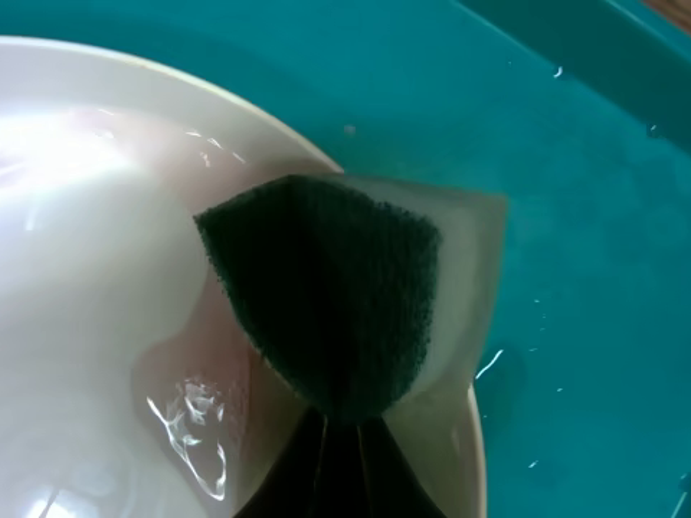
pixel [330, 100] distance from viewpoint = 4.6 in.
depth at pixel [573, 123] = 5.0 in.
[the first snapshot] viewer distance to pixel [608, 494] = 5.1 in.
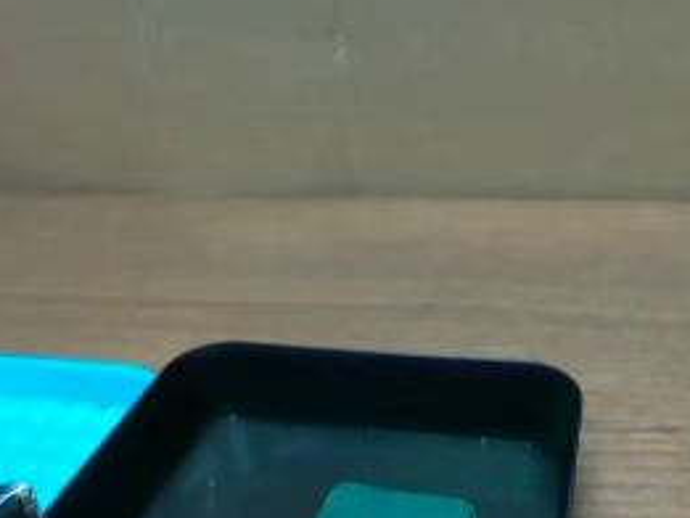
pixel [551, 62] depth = 22.5 in.
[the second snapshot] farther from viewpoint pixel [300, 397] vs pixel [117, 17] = Pixel [117, 17].
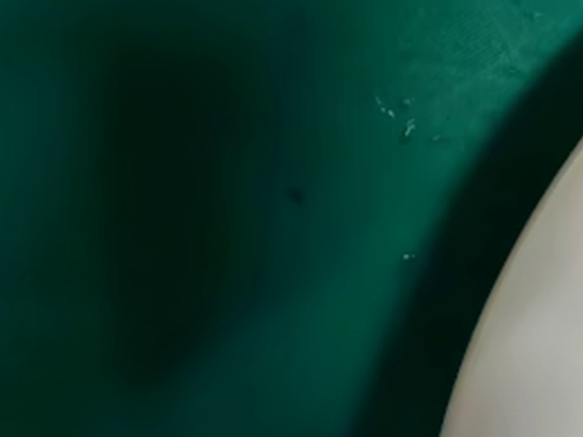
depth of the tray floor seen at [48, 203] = 4.1 in.
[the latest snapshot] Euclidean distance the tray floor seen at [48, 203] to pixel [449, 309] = 2.2 in.
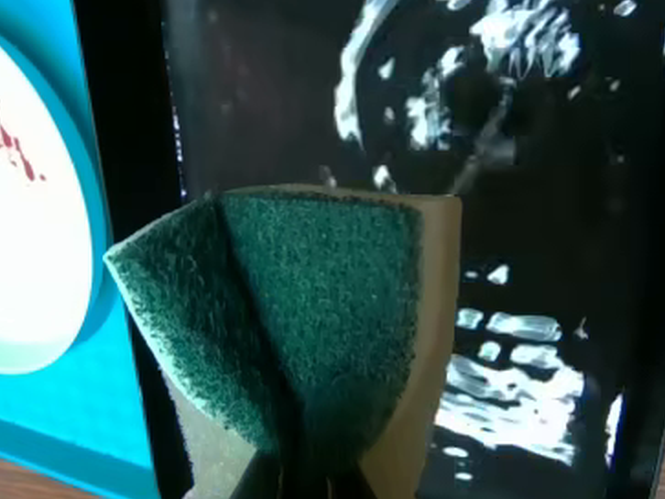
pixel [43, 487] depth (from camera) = 14.7 in.
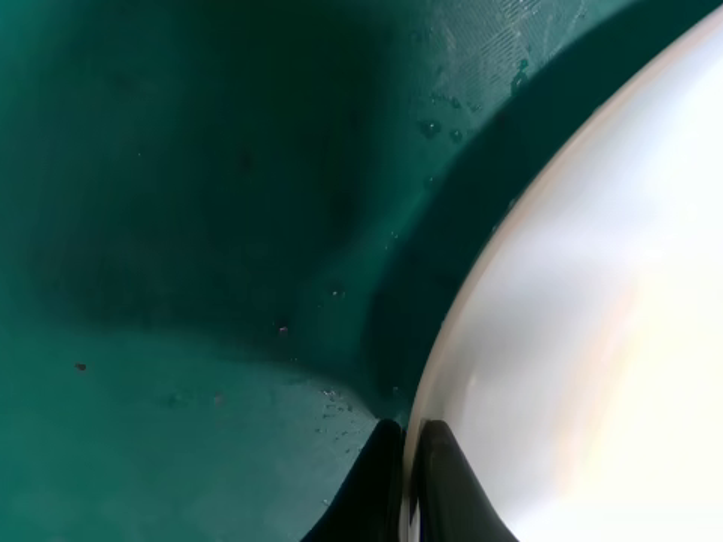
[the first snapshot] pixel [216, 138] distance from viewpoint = 4.2 in.
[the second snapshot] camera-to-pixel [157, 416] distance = 15.4 in.
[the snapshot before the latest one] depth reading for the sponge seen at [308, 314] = 3.7 in.
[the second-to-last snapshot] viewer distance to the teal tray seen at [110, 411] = 12.7 in.
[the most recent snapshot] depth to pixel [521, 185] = 3.3 in.
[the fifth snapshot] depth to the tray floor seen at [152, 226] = 3.4 in.
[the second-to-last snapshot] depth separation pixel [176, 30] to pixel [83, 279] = 2.7 in.
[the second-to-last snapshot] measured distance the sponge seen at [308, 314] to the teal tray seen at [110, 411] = 10.6 in.
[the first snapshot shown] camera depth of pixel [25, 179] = 4.0 in.
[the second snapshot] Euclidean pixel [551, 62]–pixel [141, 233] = 12.4 in.
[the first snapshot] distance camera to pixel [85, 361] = 4.2 in.
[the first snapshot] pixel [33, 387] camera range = 4.1 in.
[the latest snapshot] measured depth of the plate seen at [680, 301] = 3.5 in.
